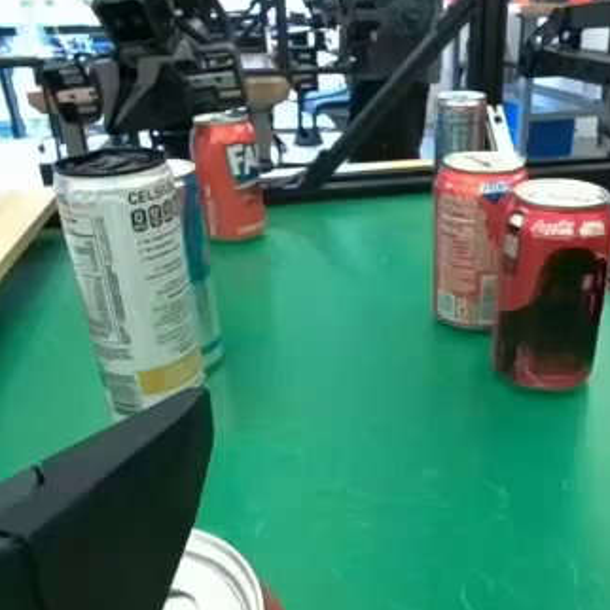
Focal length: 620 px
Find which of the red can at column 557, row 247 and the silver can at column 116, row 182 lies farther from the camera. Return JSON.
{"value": "red can"}

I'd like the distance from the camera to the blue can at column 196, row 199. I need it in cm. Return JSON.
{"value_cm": 38.2}

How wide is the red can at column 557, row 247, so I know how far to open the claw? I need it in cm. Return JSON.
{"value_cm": 5.8}

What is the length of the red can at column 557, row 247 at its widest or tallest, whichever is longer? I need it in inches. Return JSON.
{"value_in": 5.1}

